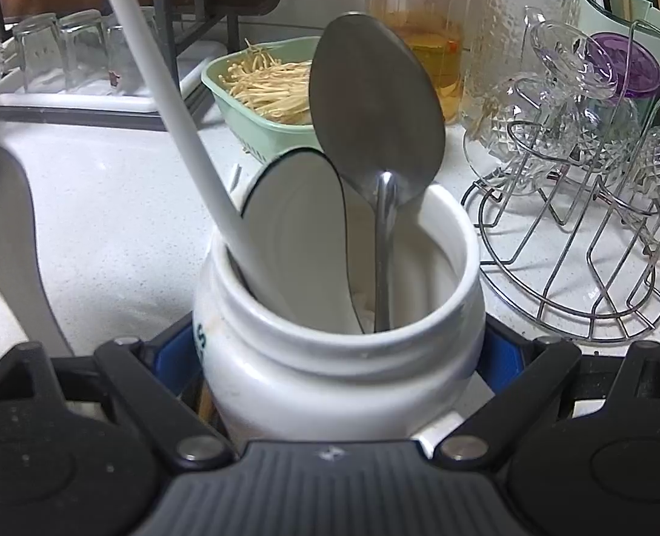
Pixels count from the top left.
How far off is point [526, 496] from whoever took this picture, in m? 0.05m
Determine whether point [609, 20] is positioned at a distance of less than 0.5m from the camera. yes
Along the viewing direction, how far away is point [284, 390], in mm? 88mm
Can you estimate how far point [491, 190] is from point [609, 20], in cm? 17cm
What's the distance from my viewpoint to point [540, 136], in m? 0.24m
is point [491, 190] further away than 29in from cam no
